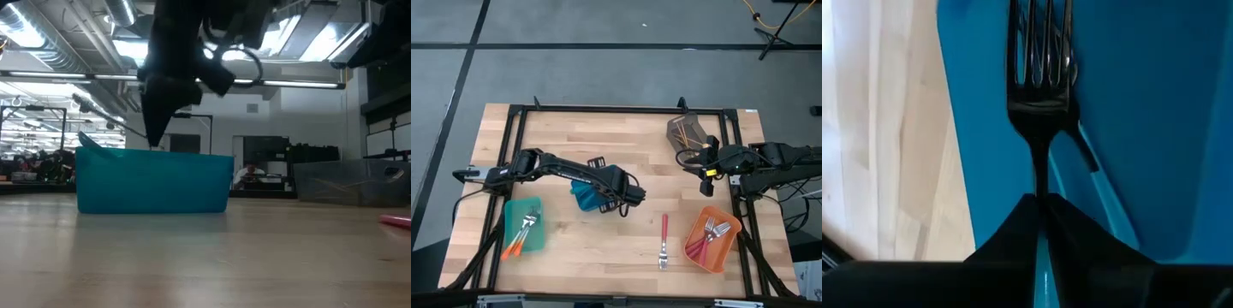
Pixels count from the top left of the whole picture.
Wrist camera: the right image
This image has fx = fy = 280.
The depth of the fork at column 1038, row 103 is 11.0 centimeters.
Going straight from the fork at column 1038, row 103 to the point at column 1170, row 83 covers 8.5 centimeters.
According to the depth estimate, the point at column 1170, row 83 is 15.1 centimeters from the camera.
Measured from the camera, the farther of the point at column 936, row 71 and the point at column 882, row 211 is the point at column 882, row 211.
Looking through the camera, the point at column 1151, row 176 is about 17.3 centimeters away.
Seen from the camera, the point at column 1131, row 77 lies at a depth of 15.8 centimeters.
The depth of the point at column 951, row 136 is 23.2 centimeters.
